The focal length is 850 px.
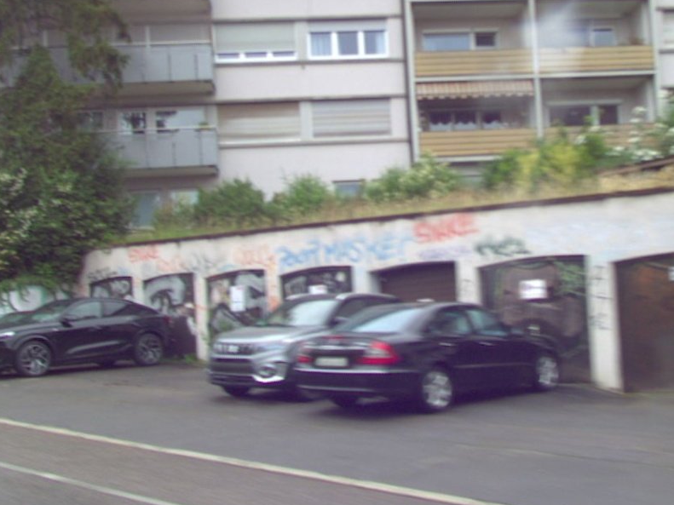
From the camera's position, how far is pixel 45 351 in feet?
58.0

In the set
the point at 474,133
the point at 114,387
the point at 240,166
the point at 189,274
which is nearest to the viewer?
the point at 114,387

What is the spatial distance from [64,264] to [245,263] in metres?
6.84

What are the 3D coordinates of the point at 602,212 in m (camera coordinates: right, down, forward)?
(4.30, -0.62, 13.71)

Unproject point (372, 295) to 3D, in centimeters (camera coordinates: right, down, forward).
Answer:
(72, 85, 1697)

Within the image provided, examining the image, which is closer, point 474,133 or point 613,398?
point 613,398

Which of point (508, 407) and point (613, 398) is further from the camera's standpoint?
point (613, 398)

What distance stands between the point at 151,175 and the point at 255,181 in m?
3.59

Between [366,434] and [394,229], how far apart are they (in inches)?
276

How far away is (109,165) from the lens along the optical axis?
24.4 m

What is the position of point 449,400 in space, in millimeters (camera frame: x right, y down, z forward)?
(1477, 1894, 11060)

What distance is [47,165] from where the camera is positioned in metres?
23.5

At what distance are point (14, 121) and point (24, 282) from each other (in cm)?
436

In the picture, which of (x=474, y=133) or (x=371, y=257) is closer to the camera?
(x=371, y=257)

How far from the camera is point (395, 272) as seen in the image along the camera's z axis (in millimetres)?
16539

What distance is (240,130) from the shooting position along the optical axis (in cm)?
2990

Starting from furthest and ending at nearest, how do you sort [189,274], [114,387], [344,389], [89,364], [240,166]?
[240,166], [189,274], [89,364], [114,387], [344,389]

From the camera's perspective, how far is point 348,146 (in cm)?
3004

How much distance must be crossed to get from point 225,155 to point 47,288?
8713mm

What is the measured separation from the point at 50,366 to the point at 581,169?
42.4 ft

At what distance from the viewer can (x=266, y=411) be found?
481 inches

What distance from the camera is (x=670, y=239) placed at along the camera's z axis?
1290 cm

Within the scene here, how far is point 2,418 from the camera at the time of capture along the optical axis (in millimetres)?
12660
